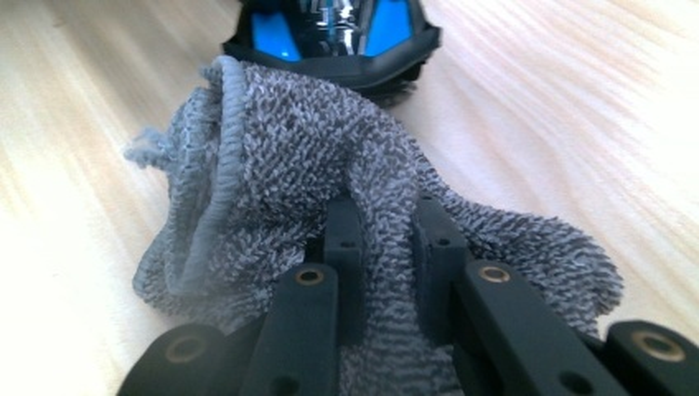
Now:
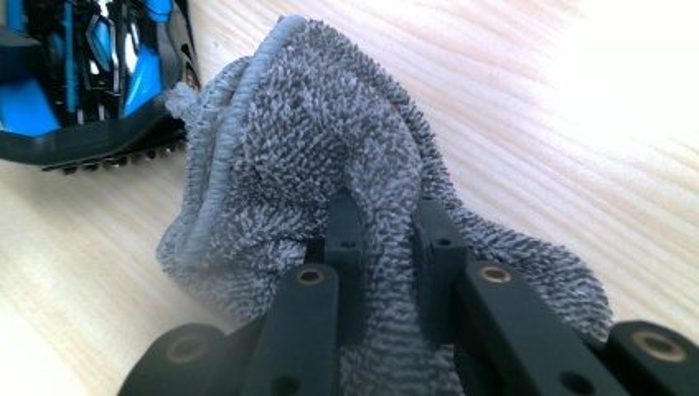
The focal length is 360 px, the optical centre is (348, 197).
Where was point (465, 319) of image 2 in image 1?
on the gripper
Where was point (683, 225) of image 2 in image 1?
out of view
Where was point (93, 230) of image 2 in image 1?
hidden
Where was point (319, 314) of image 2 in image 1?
on the gripper
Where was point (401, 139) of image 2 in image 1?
moved
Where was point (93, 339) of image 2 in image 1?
hidden
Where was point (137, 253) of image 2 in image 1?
hidden
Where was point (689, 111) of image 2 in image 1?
out of view
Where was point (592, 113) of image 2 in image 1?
out of view
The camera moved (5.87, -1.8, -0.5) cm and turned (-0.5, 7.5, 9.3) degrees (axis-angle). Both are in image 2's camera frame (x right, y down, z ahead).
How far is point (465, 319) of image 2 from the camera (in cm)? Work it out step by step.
Same point in image 1: it moves with the camera, so can't triangulate
Estimated depth: about 6.7 cm
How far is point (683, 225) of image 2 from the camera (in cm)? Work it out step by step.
Same point in image 1: out of view, so can't triangulate
Estimated depth: about 14.6 cm
